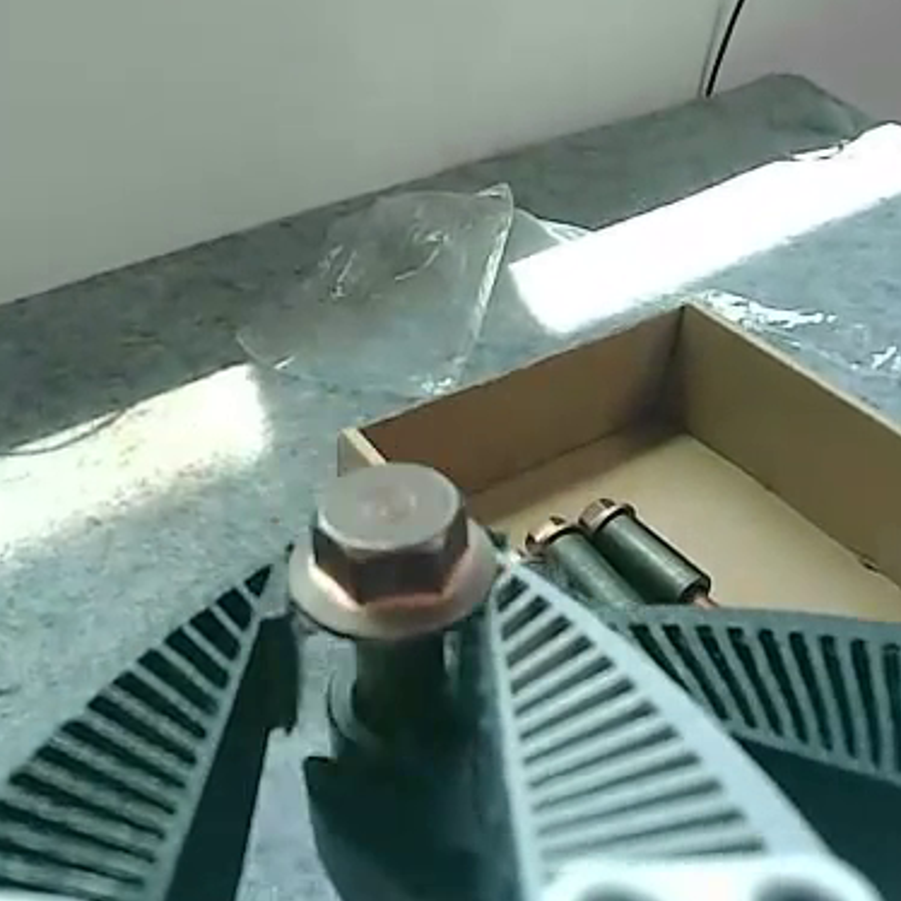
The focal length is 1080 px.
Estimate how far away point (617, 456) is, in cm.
40.3
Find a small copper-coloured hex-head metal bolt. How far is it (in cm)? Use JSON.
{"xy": [391, 564], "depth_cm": 10.6}
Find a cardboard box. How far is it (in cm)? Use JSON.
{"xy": [815, 507], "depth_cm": 37.1}
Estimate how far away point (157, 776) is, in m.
0.10
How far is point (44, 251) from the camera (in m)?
0.49
